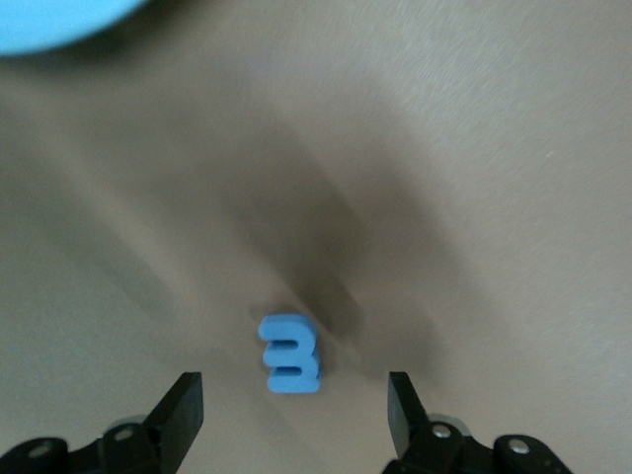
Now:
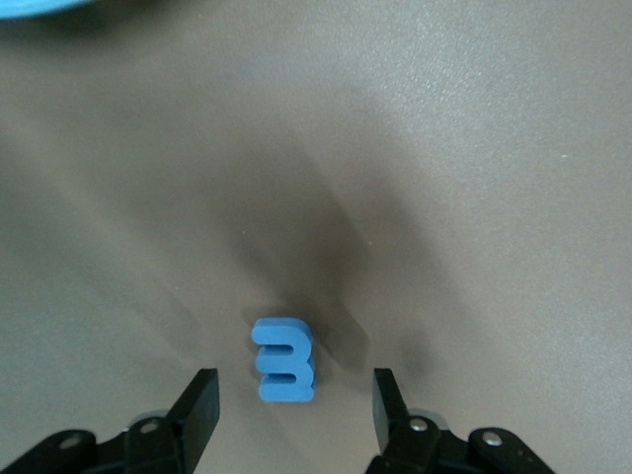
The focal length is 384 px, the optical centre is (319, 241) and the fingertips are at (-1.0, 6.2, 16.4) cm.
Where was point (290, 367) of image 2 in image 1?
[296, 361]
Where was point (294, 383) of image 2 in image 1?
[300, 375]
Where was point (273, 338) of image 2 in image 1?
[278, 334]
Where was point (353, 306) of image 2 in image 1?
[360, 297]
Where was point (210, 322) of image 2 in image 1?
[220, 320]
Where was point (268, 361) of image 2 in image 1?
[274, 356]
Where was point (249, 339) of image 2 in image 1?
[256, 335]
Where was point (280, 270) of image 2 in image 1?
[286, 264]
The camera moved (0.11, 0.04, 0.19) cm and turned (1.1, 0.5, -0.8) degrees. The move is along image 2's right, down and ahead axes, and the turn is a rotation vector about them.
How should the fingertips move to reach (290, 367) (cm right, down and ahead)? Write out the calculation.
Match in image 1: (296, 361)
Lens distortion: small
Corrected for the turn = (296, 361) rotated by (-1.1, -0.5, 0.8) degrees = (291, 369)
Shift in y = 369 - 367 = 2 px, too small to triangulate
Estimated depth ≈ 15.6 cm
Right of the camera = (x - centre x) × depth / focal length = (290 - 319) × 15.6 / 384 = -1.2 cm
Down from the camera = (y - centre y) × depth / focal length = (367 - 241) × 15.6 / 384 = 5.1 cm
From the fingertips = (right, down, depth) - fingertips = (-1.2, 5.1, 15.6) - (-1.0, 6.2, 16.4) = (-0.2, -1.1, -0.8) cm
Would closing now pinch that exact spot? maybe
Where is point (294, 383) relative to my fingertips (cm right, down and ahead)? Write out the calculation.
Match in image 1: (300, 375)
Lens distortion: small
Corrected for the turn = (300, 375) rotated by (-1.1, -0.5, 0.8) degrees = (295, 383)
Shift in x = 295 - 294 = 1 px, too small to triangulate
Estimated depth ≈ 15.8 cm
Right of the camera = (x - centre x) × depth / focal length = (294 - 319) × 15.8 / 384 = -1.0 cm
Down from the camera = (y - centre y) × depth / focal length = (383 - 241) × 15.8 / 384 = 5.8 cm
From the fingertips = (right, down, depth) - fingertips = (-1.0, 5.8, 15.8) - (-1.0, 6.2, 16.4) = (0.0, -0.4, -0.6) cm
Would closing now pinch that exact spot? yes
